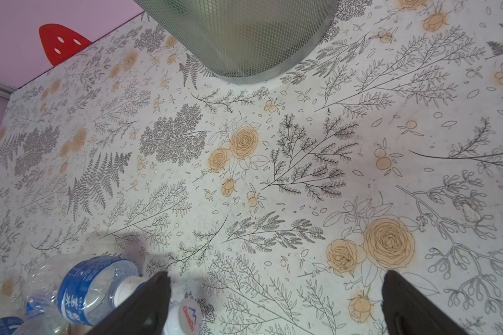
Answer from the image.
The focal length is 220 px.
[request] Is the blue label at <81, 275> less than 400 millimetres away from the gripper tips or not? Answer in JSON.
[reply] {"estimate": true}
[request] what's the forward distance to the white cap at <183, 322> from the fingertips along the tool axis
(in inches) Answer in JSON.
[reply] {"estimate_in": 2.1}
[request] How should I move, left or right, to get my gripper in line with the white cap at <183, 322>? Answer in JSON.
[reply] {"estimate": "left"}
